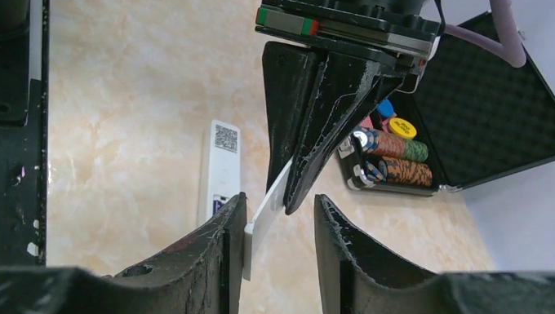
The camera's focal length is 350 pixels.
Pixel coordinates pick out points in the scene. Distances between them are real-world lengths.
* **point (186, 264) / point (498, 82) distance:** 68 cm
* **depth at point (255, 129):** 44 cm
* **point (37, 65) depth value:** 31 cm
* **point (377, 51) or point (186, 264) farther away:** point (377, 51)
